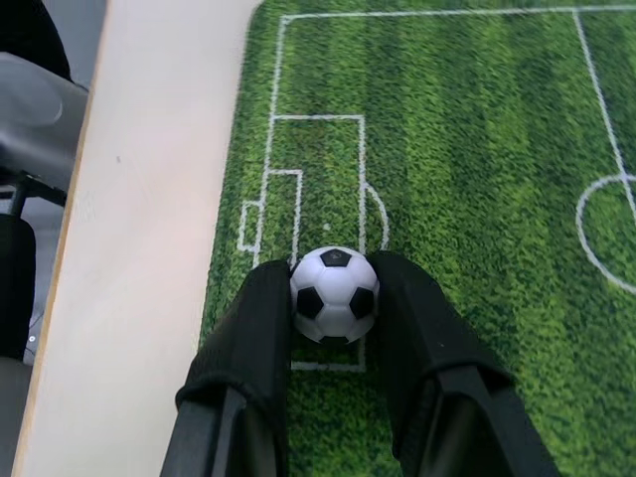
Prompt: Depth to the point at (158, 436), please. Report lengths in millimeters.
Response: Roughly 94 mm

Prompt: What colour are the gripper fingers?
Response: black

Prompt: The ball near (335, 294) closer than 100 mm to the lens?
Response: Yes

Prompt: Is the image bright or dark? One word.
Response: Bright

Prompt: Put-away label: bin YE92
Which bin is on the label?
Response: bin YE92

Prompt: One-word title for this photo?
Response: Soccer

